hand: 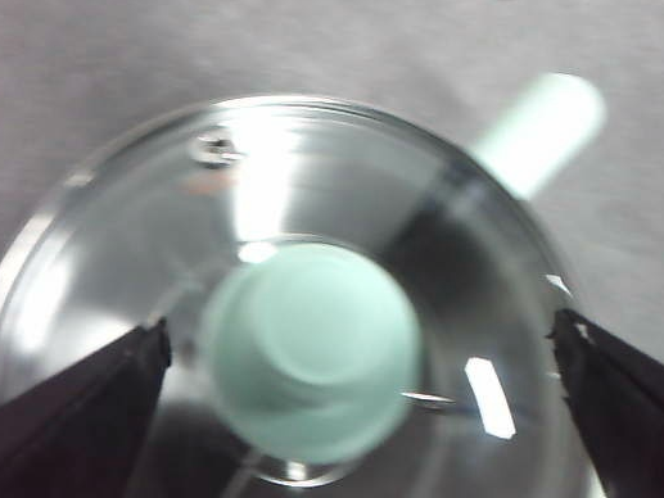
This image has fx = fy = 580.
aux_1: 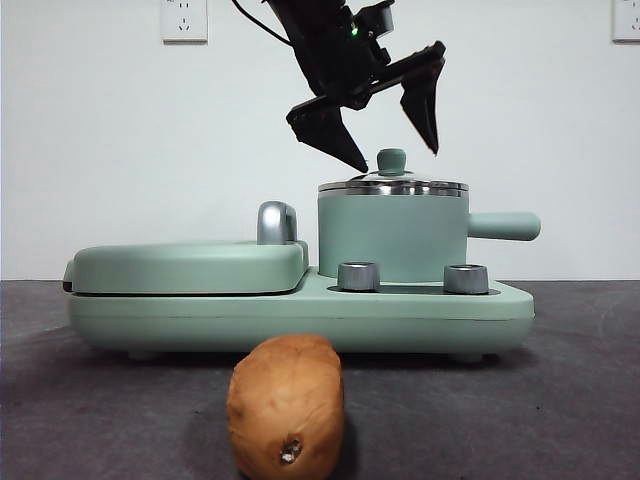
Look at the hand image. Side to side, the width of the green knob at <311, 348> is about 5 centimetres.
